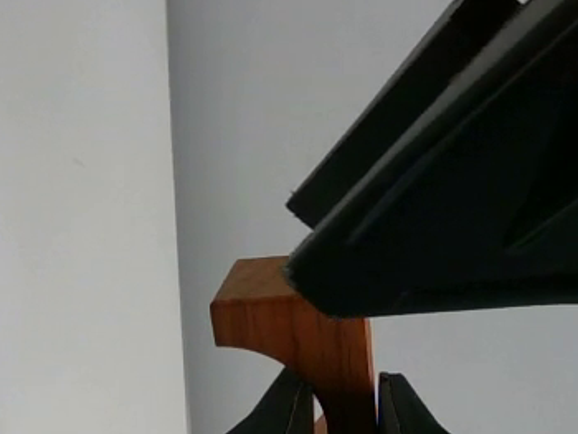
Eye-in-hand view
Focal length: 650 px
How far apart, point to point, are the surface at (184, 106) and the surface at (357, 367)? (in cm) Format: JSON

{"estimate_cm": 67.6}

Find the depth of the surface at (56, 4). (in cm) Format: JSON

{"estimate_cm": 48.6}

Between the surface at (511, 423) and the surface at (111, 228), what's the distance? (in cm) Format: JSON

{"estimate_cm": 41.6}

